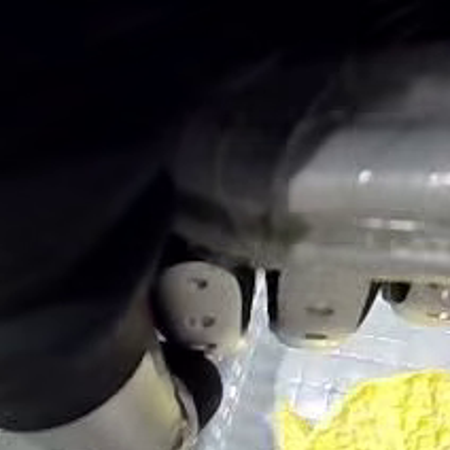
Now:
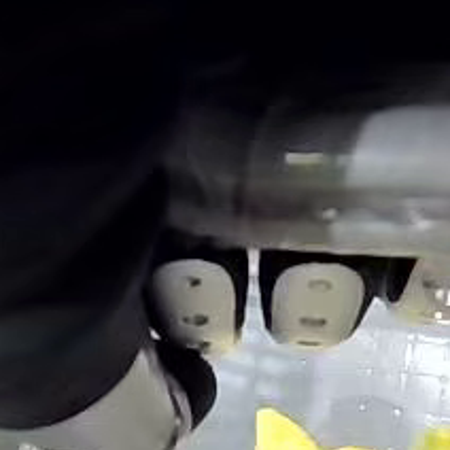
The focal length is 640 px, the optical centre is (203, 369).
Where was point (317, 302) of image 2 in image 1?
moved
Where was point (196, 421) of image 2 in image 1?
on the gripper
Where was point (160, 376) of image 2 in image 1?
on the gripper
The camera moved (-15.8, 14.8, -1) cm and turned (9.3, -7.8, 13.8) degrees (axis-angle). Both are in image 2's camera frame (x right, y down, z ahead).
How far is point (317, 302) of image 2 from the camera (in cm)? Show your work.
Same point in image 1: it moved, so can't triangulate
Estimated depth ≈ 9.6 cm
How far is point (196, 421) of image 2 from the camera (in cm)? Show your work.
Same point in image 1: it moves with the camera, so can't triangulate
Estimated depth ≈ 11.6 cm
